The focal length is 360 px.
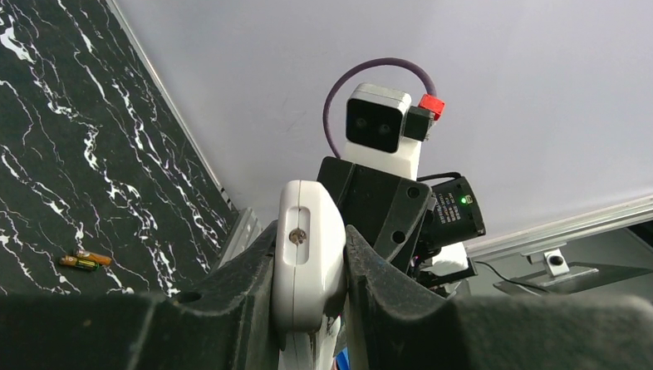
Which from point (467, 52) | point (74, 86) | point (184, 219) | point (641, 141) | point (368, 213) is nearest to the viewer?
point (368, 213)

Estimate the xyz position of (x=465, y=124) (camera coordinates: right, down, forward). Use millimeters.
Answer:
(284, -124, 739)

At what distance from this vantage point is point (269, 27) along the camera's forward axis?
26.39 inches

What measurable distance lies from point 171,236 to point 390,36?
0.520m

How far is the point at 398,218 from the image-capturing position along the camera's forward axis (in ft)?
0.755

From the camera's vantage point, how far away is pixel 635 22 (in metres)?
0.626

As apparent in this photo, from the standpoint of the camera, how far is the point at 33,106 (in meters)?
0.403

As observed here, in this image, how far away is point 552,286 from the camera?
79.6cm

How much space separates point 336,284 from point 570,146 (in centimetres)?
83.1

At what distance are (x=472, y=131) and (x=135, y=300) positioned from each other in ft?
2.593

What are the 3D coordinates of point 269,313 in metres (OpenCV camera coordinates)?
(-0.015, 0.034, 0.096)

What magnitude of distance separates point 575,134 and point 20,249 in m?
0.916

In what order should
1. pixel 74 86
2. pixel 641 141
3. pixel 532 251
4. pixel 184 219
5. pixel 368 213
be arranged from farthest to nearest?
pixel 532 251 > pixel 641 141 > pixel 184 219 > pixel 74 86 > pixel 368 213

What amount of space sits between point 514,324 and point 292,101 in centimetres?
73.0

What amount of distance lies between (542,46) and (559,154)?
0.237 metres

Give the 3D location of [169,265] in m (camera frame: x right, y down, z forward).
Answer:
(-0.238, 0.122, 0.537)

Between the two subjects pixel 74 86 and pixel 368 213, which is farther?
pixel 74 86

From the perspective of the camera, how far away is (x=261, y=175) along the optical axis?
0.821 metres

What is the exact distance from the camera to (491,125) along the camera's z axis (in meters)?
0.737

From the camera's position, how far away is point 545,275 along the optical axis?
85.6cm

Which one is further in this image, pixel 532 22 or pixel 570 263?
pixel 570 263

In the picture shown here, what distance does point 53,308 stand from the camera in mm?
32

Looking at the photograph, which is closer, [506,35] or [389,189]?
[389,189]
